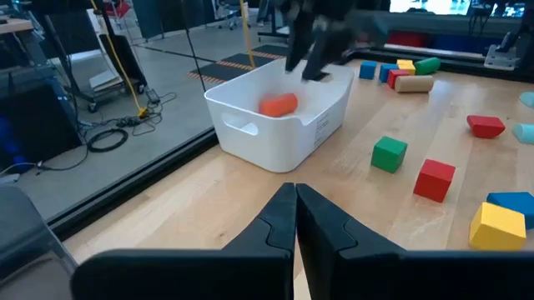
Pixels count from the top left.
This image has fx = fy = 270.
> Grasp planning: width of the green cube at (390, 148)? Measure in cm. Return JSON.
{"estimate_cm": 3.5}
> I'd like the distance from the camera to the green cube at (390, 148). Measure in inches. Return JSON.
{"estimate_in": 12.6}
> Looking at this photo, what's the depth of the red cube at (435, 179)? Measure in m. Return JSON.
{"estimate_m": 0.277}
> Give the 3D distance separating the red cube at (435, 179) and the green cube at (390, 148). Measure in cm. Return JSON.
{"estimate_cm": 6.1}
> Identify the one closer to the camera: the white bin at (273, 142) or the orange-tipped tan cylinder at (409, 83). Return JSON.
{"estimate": "white bin"}
